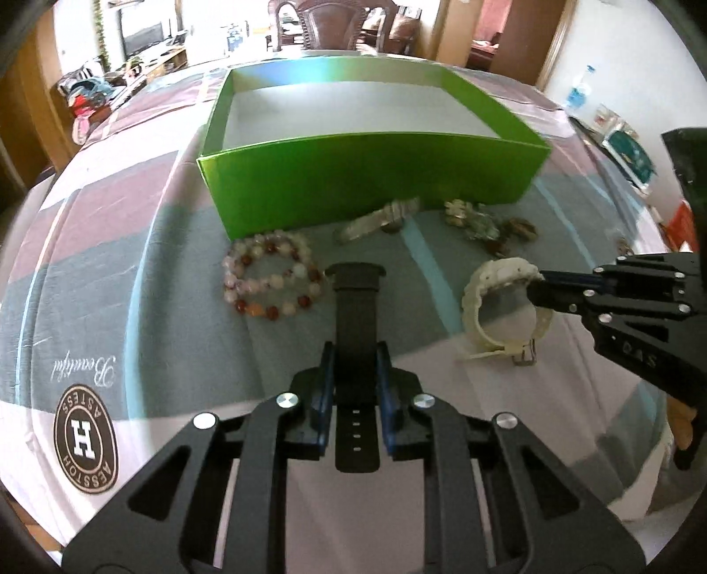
Operator: If I'm looking through this camera, how far away is the striped cloth at (133,247)? Report lengths in cm. Reply in plain English.
Robot: Measured from the camera, the striped cloth at (133,247) is 16.8 centimetres away.
Operator: Between point (363,73) and point (155,176), how far is it? Report lengths in cm. Reply in plain English.
Robot: The distance separating point (155,176) and point (363,73) is roughly 26.3 centimetres.
Operator: Need the farther of point (568,203) and point (155,204) from the camera. Reply in plain English.
Robot: Of point (568,203) and point (155,204), the one sitting further away is point (568,203).
Operator: Can you tell me whether point (476,66) or point (234,324) is closer to the camera? Reply in plain English.
Robot: Of point (476,66) and point (234,324), nearest the camera position is point (234,324).
Operator: What is the distance between point (155,204) and the striped cloth at (133,247), measured point to point? Report lengths in cm. Reply in plain English.
Robot: Measured point to point, point (155,204) and the striped cloth at (133,247) are 4.9 centimetres apart.
Operator: Estimate the distance that separates point (476,66) and point (147,289). Report lengths in cm. Reply in plain English.
Robot: The distance separating point (476,66) and point (147,289) is roughly 448.6 centimetres.
